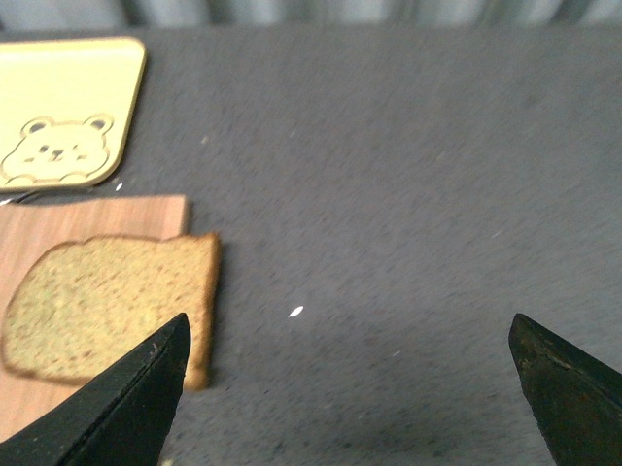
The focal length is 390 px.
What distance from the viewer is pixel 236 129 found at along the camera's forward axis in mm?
402

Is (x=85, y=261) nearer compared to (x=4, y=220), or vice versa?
(x=85, y=261)

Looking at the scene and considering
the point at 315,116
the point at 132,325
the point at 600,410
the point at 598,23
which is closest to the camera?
the point at 600,410

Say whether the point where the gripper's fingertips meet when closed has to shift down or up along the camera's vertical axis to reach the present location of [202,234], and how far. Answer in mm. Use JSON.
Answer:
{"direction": "up", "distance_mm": 26}

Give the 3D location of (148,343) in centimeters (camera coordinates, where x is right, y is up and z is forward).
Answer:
(-3.6, -2.3, 8.6)

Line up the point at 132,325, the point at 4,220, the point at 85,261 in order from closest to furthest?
the point at 132,325
the point at 85,261
the point at 4,220

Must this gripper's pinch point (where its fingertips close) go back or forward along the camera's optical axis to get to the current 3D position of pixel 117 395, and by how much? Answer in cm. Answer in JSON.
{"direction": "back", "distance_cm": 3.1}

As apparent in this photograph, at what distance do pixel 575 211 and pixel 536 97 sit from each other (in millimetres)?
152

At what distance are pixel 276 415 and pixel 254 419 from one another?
1.5cm

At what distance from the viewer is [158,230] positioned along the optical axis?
32.2cm

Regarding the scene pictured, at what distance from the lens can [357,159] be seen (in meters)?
0.38

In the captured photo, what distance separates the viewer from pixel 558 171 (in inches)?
14.37

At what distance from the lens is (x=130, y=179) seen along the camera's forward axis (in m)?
0.37

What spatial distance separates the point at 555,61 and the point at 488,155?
0.618 ft

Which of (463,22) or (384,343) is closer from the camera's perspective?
(384,343)

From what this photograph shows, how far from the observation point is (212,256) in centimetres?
29.3

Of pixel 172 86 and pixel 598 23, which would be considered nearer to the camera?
pixel 172 86

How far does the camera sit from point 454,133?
0.39 metres

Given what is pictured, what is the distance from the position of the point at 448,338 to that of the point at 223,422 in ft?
0.56

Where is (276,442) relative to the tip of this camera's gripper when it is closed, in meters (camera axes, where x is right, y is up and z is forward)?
(-0.031, -0.112, 0.152)

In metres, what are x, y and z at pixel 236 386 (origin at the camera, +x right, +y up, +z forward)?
(-0.053, -0.105, 0.270)

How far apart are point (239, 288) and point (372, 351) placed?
0.11 metres

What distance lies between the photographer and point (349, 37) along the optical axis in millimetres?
487

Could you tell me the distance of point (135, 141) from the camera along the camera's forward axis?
0.40 meters

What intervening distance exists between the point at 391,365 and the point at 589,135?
1.044 feet

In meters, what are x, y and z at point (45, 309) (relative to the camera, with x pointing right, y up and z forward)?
(-0.193, -0.052, 0.277)

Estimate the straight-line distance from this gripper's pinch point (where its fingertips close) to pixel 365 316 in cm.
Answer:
20.1
